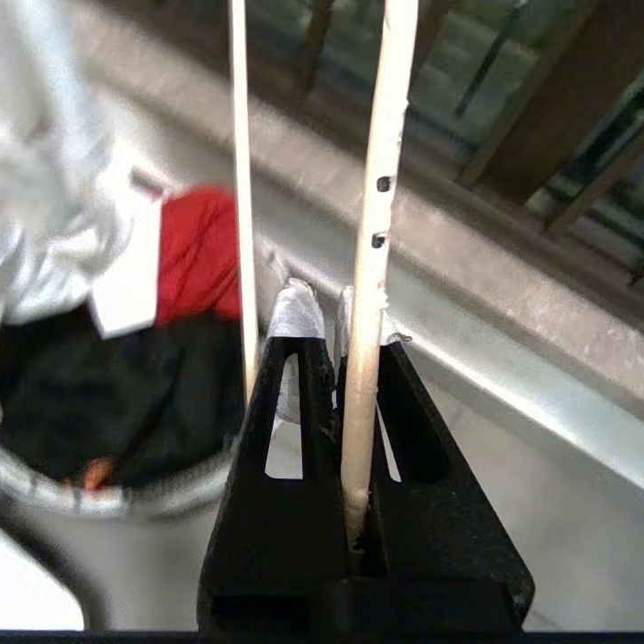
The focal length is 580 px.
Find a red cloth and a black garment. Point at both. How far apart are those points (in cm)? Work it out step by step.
Red cloth: pixel (199, 274), depth ≈ 61.3 cm
Black garment: pixel (131, 399), depth ≈ 57.7 cm
Difference across the image ≈ 14.2 cm
Depth difference = 61.3 - 57.7 = 3.6 cm
Total distance = √(difference across the image² + depth difference²) = √(14.2² + 3.6²) = 14.6 cm
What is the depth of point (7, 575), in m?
0.558
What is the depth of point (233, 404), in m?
0.578
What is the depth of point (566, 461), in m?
0.943
